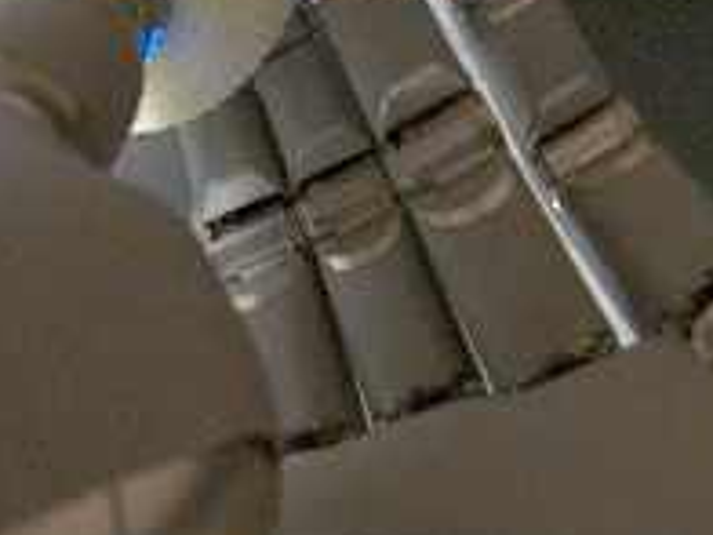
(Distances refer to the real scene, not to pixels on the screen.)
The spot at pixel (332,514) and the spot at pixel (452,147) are 2.1 in apart.
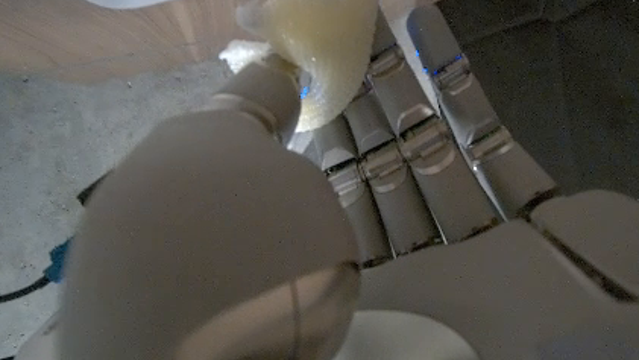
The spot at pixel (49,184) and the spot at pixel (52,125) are 4.0 in apart.
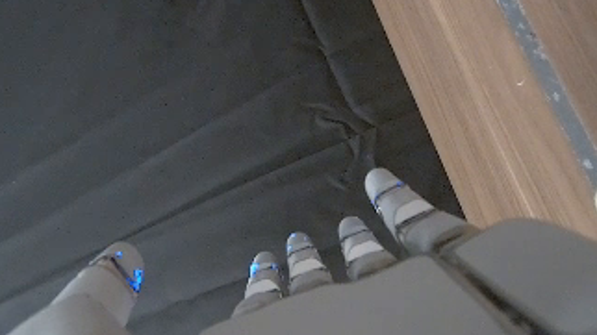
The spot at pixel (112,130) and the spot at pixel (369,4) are 15.5 in apart.
